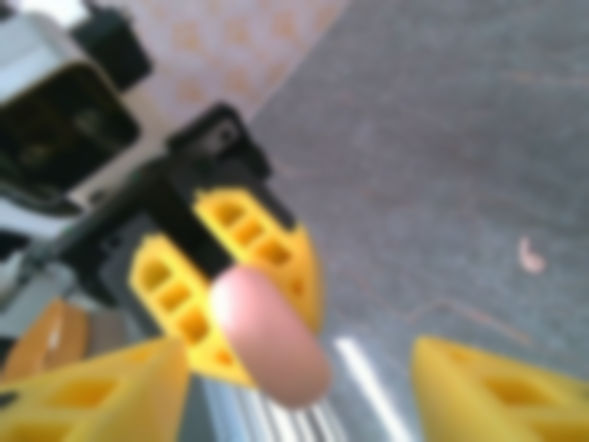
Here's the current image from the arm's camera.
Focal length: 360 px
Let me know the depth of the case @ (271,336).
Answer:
Approx. 0.098 m.
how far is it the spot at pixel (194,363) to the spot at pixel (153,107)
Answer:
Approx. 0.099 m.
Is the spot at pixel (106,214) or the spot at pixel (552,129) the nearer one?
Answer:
The spot at pixel (106,214).
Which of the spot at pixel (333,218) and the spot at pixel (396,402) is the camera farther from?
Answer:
The spot at pixel (333,218).
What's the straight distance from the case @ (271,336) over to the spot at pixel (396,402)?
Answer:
Approx. 0.295 m.
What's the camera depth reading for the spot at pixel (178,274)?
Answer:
Approx. 0.125 m.
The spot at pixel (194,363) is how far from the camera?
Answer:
Approx. 0.114 m.
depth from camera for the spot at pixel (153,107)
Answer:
Approx. 0.144 m.
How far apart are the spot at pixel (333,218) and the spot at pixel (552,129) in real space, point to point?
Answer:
Approx. 0.252 m.
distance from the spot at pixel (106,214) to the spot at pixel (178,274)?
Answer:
Approx. 0.041 m.
